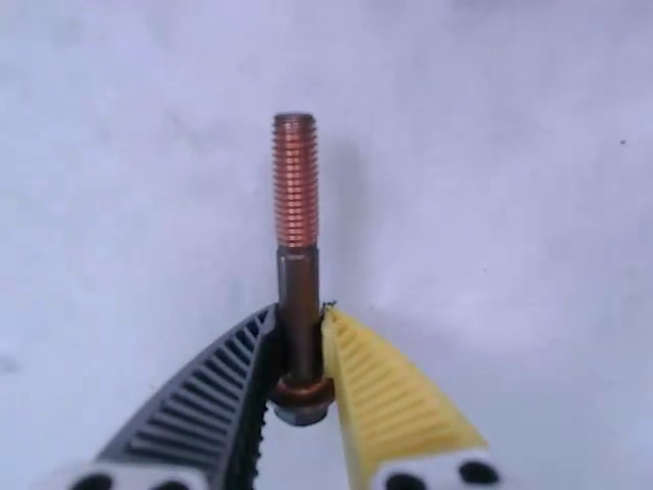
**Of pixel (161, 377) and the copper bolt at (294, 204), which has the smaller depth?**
copper bolt at (294, 204)

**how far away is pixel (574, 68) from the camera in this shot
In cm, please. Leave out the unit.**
11.5

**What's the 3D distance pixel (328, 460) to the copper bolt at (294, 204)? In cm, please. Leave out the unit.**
11.1

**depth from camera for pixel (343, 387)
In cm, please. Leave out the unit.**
10.6

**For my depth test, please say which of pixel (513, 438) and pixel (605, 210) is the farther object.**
pixel (513, 438)

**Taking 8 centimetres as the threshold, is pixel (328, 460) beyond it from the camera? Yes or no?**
yes

